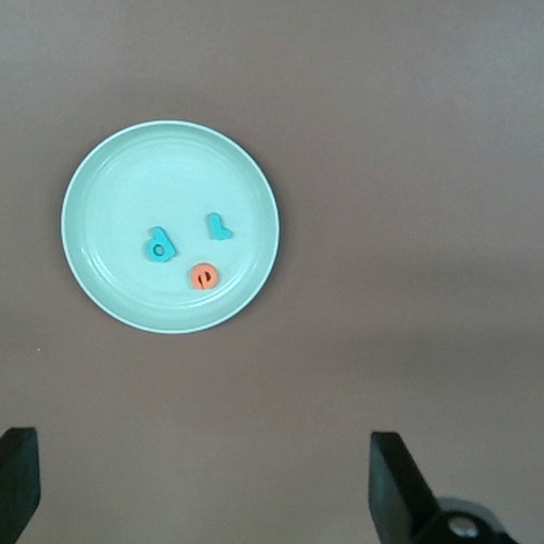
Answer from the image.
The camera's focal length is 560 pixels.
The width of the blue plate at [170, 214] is 19.8 cm.
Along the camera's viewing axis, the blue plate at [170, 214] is 53.2 cm out.
